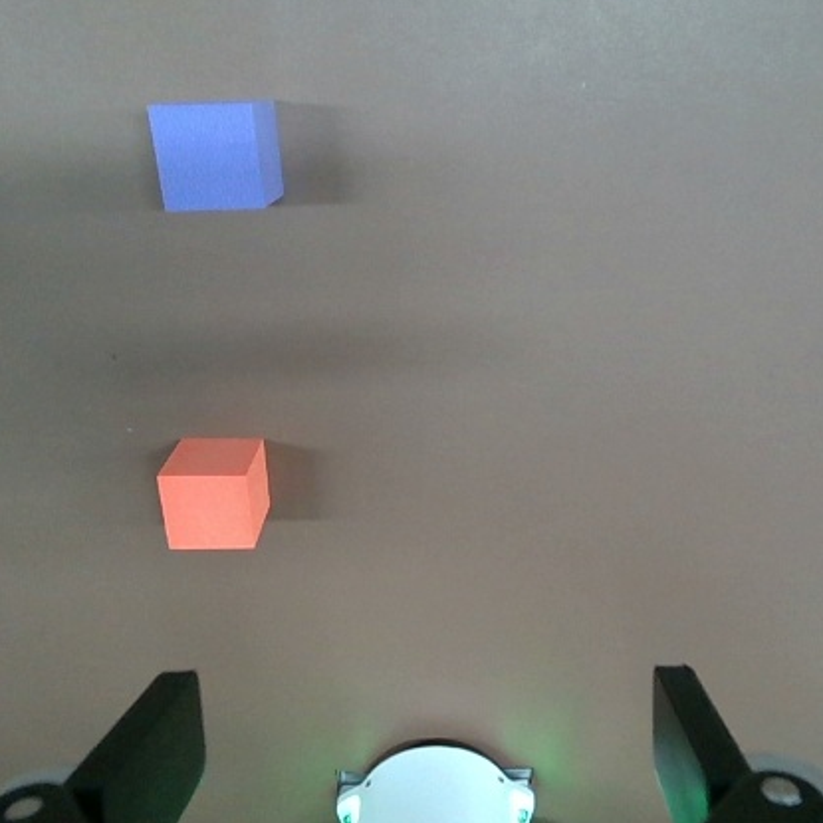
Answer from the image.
<question>For 'the gripper does not have the orange block at (217, 498) on its ___ side' to be accurate in the camera view, which word goes in the blank, left or right?</question>
<answer>Right.</answer>
<question>If I nudge the orange block at (217, 498) horizontally to decrease its separation from the gripper, does it move left or right?</question>
<answer>Right.</answer>
<question>Turning the photo 90 degrees so its right edge becomes the bottom, would the blue block at (217, 149) be above or below the gripper?</question>
<answer>Above.</answer>
